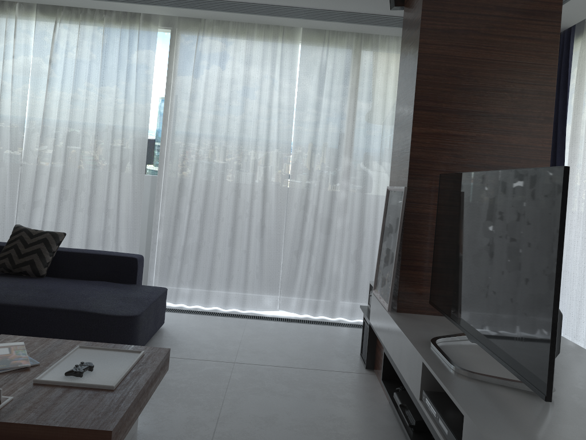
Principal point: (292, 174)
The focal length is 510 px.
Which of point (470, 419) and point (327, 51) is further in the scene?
point (327, 51)

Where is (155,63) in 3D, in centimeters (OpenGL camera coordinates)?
(-127, 102, -467)

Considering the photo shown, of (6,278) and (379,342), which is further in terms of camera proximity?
(6,278)

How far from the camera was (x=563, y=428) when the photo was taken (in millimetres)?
1522

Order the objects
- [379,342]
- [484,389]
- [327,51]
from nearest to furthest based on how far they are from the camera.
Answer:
[484,389] < [379,342] < [327,51]

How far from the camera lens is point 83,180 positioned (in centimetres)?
456

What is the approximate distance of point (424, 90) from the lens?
112 inches

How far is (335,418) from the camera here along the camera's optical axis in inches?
101

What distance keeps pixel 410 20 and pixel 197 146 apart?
2197 mm

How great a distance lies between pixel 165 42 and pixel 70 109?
41.1 inches

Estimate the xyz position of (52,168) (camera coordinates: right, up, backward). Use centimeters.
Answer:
(-215, 5, -453)

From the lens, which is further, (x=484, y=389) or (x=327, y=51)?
(x=327, y=51)

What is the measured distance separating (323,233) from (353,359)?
129 cm

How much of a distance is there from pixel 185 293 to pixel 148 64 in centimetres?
208

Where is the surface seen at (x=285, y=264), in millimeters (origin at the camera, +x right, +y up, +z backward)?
(-64, -802, -4503)

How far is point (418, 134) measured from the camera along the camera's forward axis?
284cm

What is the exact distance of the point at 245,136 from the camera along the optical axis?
4.49 metres

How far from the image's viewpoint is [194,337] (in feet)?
12.0

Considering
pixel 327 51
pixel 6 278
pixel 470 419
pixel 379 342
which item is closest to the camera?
pixel 470 419

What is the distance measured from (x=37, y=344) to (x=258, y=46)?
3.09 m

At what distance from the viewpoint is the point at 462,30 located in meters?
2.85

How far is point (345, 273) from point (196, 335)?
4.83ft

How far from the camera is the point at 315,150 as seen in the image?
4.47m
